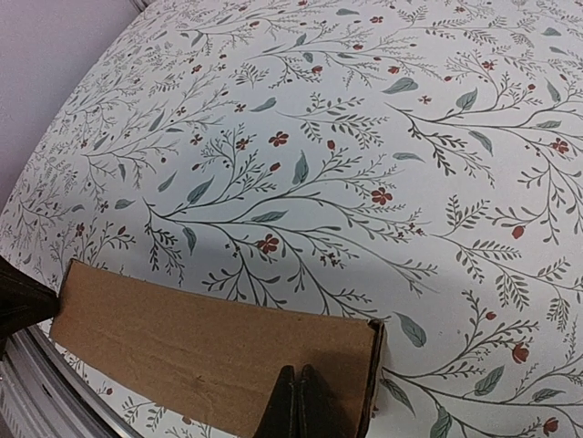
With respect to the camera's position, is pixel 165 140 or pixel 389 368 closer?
pixel 389 368

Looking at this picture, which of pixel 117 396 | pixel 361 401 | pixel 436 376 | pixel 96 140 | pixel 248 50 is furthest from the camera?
pixel 96 140

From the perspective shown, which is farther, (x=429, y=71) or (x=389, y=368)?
(x=429, y=71)

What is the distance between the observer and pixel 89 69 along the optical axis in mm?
580

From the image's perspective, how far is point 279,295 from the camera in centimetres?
20.7

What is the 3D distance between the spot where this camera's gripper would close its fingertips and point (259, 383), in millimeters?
16

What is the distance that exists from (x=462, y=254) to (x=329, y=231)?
0.093 m

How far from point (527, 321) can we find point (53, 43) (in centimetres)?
87.8

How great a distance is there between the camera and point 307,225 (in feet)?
0.729

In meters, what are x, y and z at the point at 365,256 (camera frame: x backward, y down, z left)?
(-0.200, 0.026, -0.048)

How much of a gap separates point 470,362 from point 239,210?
200 mm

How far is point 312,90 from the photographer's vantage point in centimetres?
28.0

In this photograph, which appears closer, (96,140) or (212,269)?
(212,269)

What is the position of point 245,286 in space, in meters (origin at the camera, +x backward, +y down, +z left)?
(-0.217, 0.050, 0.034)

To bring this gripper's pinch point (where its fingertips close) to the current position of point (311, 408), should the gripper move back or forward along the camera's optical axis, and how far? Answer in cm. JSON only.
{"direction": "back", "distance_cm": 2.7}

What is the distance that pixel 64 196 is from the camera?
1.151ft

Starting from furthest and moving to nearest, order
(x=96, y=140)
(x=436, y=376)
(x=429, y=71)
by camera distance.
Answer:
(x=96, y=140), (x=429, y=71), (x=436, y=376)

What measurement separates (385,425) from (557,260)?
0.155m

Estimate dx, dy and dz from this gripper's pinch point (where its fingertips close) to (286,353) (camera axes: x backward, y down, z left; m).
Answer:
(-0.009, -0.005, 0.003)

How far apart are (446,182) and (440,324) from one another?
99 mm

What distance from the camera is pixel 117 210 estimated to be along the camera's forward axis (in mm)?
296

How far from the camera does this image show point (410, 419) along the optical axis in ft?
0.486

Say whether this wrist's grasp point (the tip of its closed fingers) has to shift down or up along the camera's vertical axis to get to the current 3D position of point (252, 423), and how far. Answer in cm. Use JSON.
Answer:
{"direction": "down", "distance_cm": 2.0}

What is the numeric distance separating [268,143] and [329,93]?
0.075 metres

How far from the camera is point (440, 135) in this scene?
0.220 meters

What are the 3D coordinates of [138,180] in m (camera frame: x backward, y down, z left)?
(-0.304, -0.040, 0.165)

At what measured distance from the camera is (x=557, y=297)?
0.478 ft
